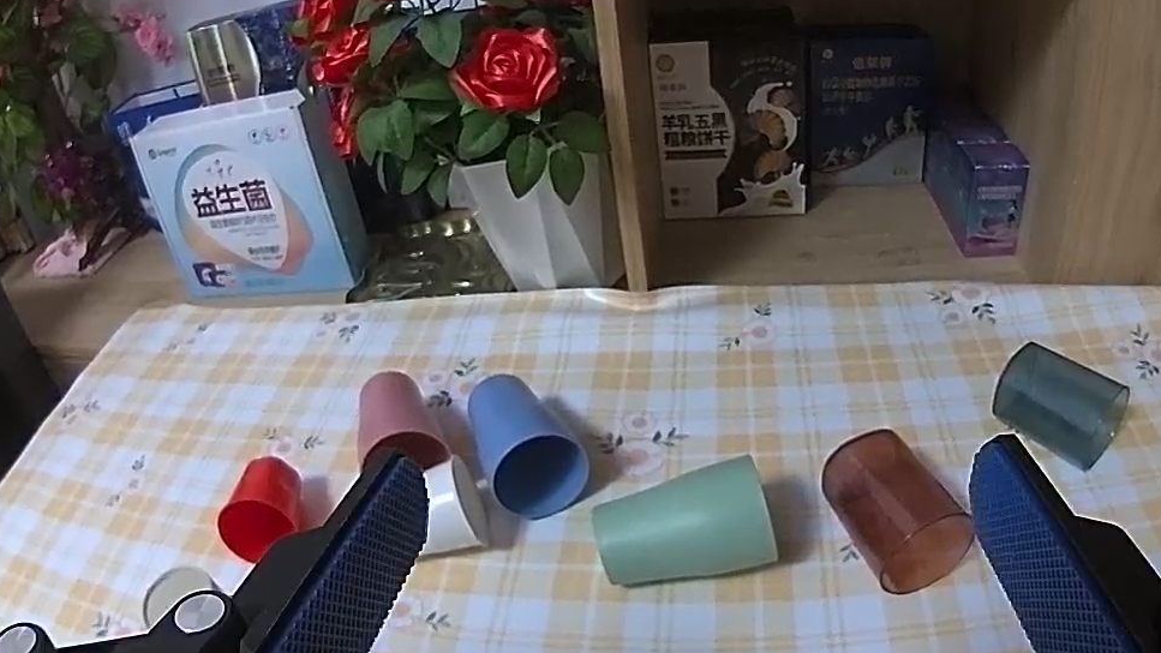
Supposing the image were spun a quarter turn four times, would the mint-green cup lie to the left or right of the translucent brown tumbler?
Left
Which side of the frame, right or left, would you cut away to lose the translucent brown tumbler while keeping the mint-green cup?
Right
